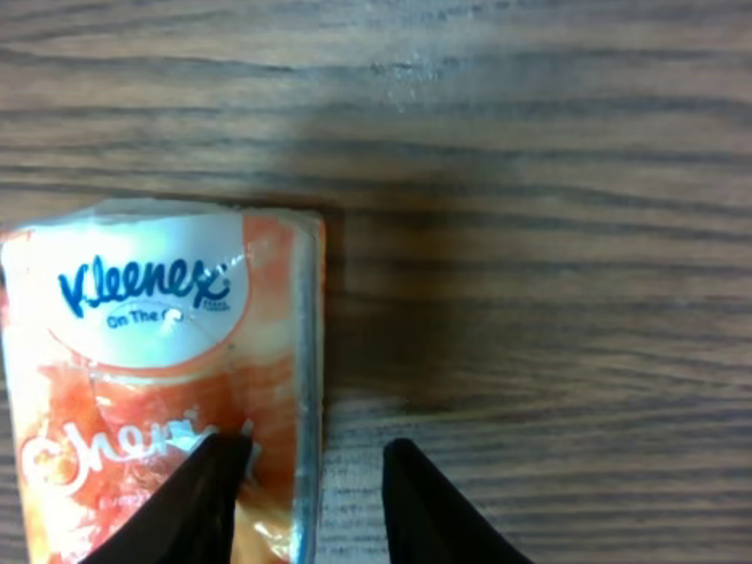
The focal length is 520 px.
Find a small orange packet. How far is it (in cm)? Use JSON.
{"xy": [160, 292], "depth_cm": 8.5}
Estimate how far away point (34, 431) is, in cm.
9.1
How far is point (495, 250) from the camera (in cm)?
10.2
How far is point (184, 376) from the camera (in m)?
0.09
